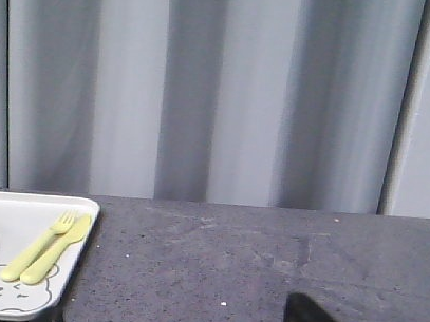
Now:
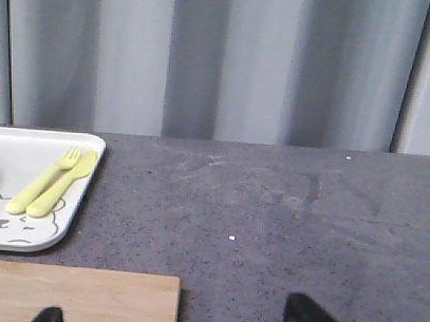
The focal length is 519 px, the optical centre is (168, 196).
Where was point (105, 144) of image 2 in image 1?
[99, 207]
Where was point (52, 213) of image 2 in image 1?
[45, 280]
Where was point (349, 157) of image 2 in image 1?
[337, 220]
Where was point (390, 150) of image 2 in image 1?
[377, 212]
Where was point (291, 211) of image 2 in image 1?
[281, 276]
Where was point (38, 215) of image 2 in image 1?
[32, 282]
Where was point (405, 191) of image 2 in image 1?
[392, 254]
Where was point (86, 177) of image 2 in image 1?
[80, 242]
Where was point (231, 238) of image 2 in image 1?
[223, 304]
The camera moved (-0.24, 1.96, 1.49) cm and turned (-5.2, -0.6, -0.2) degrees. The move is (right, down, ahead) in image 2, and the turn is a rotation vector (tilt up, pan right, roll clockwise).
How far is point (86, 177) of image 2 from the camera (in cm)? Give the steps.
In image 1: (80, 242)
Lens distortion: small
With the camera's turn undone = (80, 242) rotated by (5.2, 0.6, 0.2) degrees = (86, 194)
Disparity in y = 194 − 177 = 17 px
Pixels from centre = 194 − 196 = -2 px
Depth = (focal length × move down − pixels from centre × move ahead) ÷ disparity = (519 × 1.96 − (-2) × 1.49) ÷ 17 = (1017.24 − (-2.98)) ÷ 17 = 1020.22 ÷ 17 = 60.0 cm
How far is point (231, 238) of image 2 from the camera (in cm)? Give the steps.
In image 1: (223, 304)
Lens distortion: small
With the camera's turn undone = (223, 304) rotated by (5.2, 0.6, 0.2) degrees = (227, 256)
Disparity in y = 256 − 238 = 18 px
Pixels from centre = 256 − 196 = 60 px
Depth = (focal length × move down − pixels from centre × move ahead) ÷ disparity = (519 × 1.96 − 60 × 1.49) ÷ 18 = (1017.24 − 89.4) ÷ 18 = 927.84 ÷ 18 = 51.5 cm
